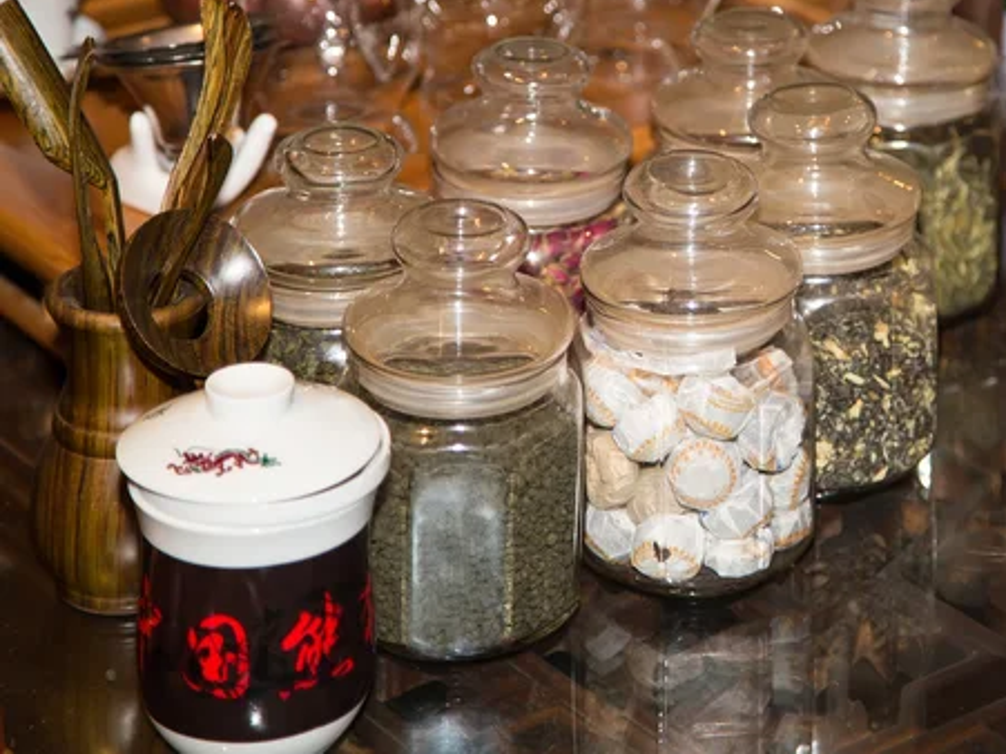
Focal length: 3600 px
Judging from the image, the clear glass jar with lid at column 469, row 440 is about 0.16 m long.
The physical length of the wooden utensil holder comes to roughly 0.12 m.
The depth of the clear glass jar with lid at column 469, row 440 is 1.29 m.
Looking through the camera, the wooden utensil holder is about 1.33 m away.
